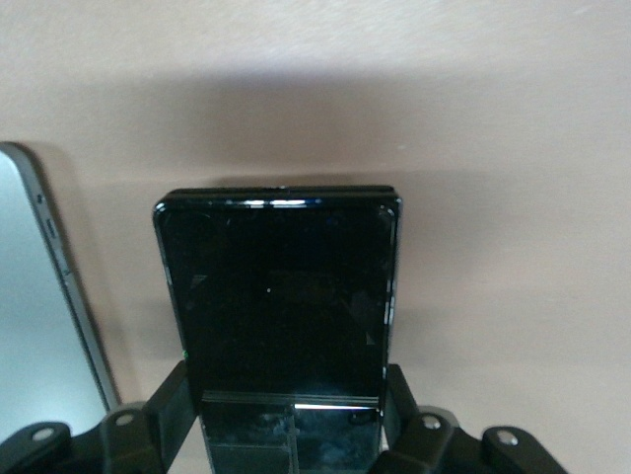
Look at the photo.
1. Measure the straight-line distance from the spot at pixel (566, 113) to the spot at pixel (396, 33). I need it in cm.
Estimated: 6.5 cm.
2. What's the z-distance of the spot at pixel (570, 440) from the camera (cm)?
Depth: 19.2 cm.
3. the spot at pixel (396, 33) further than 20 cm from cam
Nope
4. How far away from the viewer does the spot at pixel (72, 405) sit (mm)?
About 182 mm from the camera.
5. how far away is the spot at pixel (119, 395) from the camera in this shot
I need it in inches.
About 7.4 in from the camera.
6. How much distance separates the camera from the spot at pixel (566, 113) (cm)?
13.1 cm, roughly.
